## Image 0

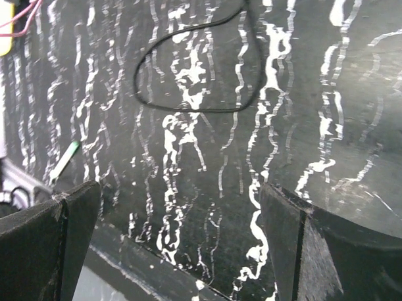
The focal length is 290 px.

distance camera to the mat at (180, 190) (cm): 39
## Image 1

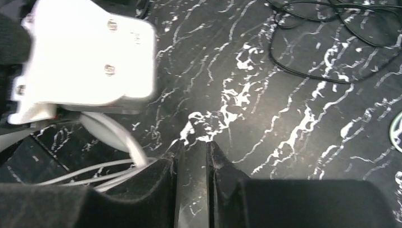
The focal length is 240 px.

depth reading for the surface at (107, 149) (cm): 40
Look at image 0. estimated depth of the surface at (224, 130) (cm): 34
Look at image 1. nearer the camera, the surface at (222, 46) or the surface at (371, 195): surface at (371, 195)
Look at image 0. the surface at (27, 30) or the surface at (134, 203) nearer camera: surface at (134, 203)
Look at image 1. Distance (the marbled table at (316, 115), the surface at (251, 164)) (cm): 12
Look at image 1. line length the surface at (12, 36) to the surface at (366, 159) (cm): 42
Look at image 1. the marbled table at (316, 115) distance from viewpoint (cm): 36
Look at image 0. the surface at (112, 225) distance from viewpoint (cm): 49
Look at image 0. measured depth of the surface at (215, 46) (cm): 33
